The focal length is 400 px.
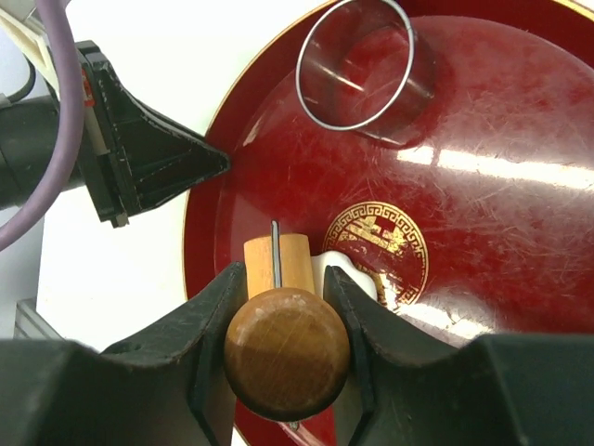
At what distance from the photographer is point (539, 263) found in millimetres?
189

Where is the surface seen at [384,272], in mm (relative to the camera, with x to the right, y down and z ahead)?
(52, 29, 238)

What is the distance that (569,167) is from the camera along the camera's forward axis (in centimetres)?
18.2

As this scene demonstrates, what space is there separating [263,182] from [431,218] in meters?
0.13

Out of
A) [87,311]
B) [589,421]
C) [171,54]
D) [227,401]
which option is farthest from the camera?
[87,311]

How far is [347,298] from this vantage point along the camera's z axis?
0.11 metres

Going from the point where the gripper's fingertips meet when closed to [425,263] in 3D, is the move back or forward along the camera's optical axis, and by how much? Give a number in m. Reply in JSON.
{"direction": "forward", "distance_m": 0.074}

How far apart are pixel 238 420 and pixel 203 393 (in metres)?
0.22

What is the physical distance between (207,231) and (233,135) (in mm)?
80

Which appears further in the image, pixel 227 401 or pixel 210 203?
pixel 210 203

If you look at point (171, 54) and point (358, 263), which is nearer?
point (358, 263)

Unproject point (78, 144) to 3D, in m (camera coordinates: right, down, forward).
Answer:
(-0.077, -0.027, 0.140)

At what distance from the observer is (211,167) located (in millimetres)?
303

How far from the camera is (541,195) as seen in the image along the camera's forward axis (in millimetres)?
189

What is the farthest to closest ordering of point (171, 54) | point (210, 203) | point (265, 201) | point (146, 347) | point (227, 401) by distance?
point (171, 54)
point (210, 203)
point (265, 201)
point (227, 401)
point (146, 347)

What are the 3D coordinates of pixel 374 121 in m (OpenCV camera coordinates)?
(0.040, -0.053, 0.209)

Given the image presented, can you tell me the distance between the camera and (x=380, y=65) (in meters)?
0.24

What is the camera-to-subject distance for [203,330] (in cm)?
8.4

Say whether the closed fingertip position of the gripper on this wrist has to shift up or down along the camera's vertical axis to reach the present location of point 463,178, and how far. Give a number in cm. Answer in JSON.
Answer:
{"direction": "up", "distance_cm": 4.1}

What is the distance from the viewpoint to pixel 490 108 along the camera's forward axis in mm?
202

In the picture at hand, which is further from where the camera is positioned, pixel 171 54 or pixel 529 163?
pixel 171 54

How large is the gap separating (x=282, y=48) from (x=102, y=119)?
0.12m

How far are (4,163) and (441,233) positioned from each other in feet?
0.78

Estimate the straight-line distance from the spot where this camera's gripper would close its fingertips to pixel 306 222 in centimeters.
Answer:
12.6

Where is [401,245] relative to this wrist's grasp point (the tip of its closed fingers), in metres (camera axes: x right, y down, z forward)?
(0.064, -0.005, 0.082)

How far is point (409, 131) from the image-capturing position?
0.752 ft

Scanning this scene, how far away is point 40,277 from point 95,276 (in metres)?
0.16
